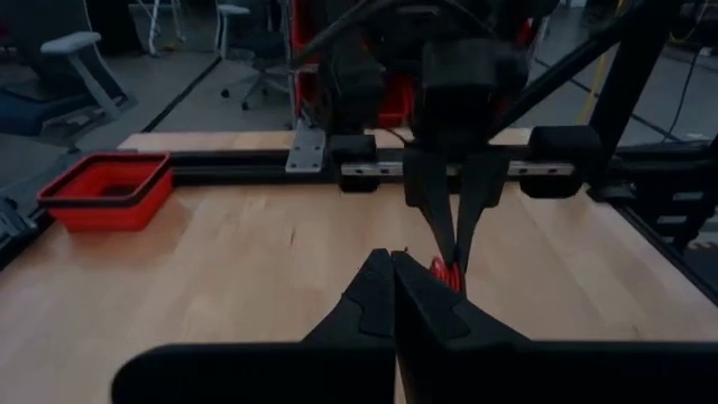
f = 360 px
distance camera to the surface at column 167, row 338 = 31.3 cm
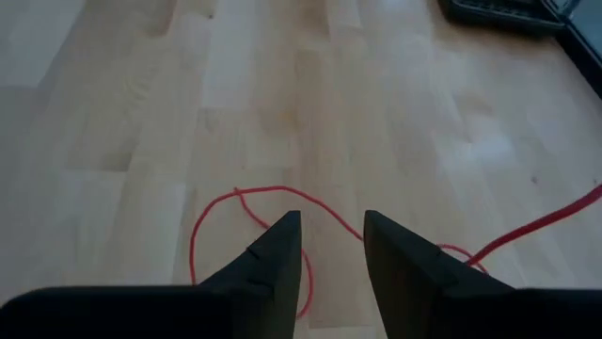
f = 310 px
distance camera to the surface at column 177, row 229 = 20.7 cm
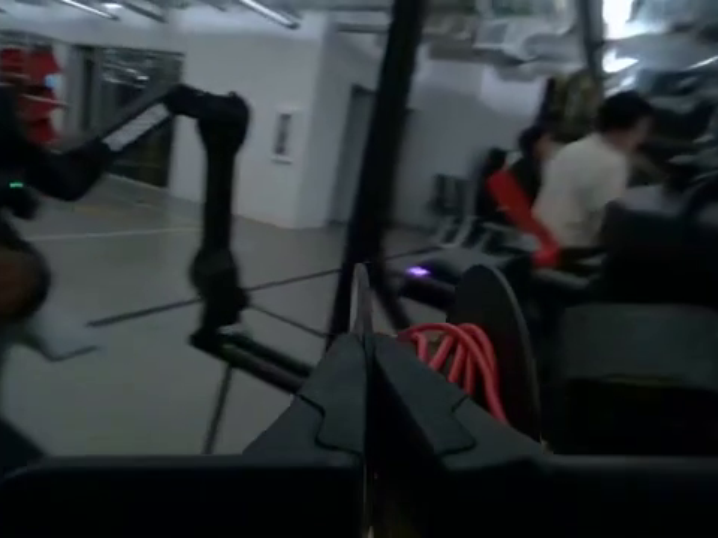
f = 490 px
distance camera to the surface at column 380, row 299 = 64.5 cm
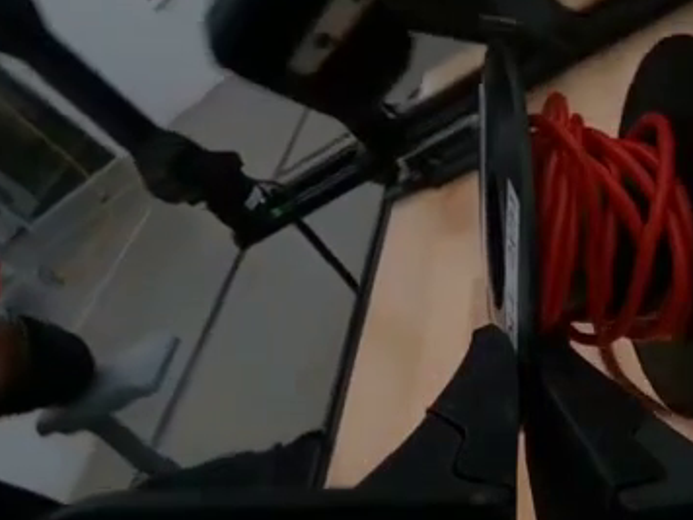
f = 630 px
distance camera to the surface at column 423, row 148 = 66.0 cm
